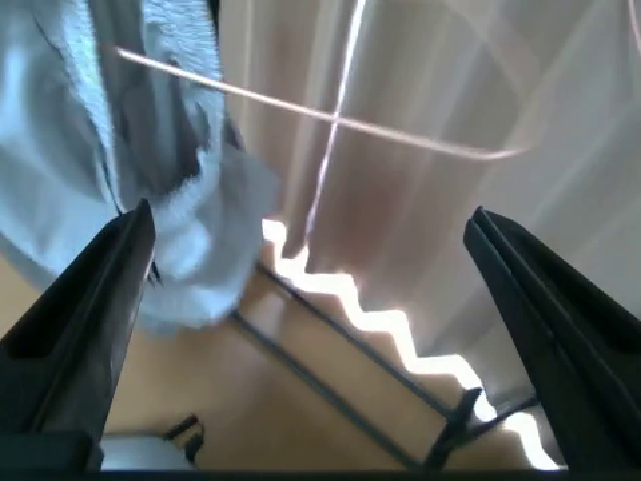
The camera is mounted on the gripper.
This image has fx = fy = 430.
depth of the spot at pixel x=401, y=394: 109 centimetres
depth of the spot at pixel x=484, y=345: 106 centimetres
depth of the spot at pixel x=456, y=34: 61 centimetres
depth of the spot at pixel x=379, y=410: 107 centimetres
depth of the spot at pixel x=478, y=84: 64 centimetres
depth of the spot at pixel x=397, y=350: 115 centimetres
